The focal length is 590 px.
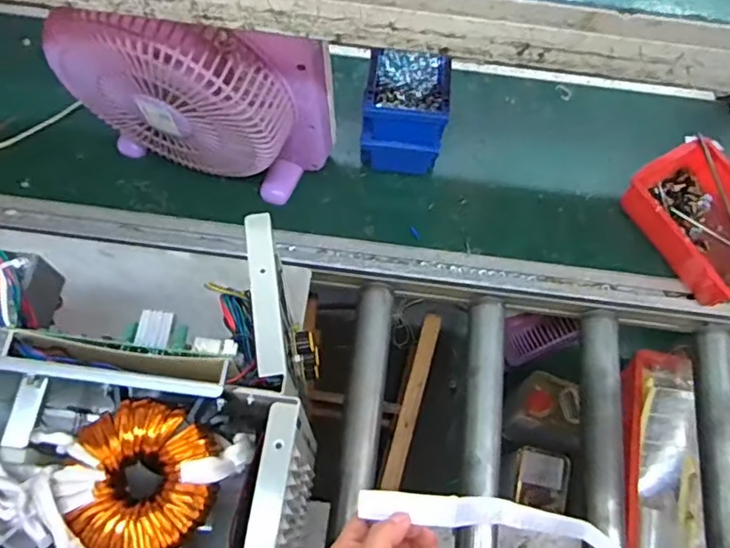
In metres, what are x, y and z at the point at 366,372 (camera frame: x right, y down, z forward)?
(0.002, 0.123, 0.732)

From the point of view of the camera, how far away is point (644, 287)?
2.509ft

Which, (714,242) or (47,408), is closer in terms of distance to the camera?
(47,408)

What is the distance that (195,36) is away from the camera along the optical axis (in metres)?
0.568

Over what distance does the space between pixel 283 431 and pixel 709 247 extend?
2.090ft

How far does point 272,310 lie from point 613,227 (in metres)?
0.539

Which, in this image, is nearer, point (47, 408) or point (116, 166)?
point (47, 408)

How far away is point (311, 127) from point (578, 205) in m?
0.372

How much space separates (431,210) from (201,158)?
0.998 ft

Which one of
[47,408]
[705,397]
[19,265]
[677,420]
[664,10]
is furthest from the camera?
[677,420]

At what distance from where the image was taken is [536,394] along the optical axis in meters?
1.198

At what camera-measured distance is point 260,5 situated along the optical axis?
444 mm

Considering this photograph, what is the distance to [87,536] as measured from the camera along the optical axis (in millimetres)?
409

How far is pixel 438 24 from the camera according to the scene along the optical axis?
0.438 meters

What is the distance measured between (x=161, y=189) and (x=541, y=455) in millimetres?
845

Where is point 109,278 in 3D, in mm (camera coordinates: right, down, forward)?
(-328, 6, 763)

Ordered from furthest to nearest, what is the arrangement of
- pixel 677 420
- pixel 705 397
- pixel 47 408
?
pixel 677 420 > pixel 705 397 > pixel 47 408

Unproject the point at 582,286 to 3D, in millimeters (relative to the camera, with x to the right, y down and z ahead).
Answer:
(285, 18, 768)

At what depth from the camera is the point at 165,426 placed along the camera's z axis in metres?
0.441

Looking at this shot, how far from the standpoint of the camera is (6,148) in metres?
0.810

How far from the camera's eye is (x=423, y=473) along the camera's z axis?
43.04 inches

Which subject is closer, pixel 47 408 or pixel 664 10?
pixel 664 10

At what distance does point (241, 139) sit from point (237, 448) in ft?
1.136
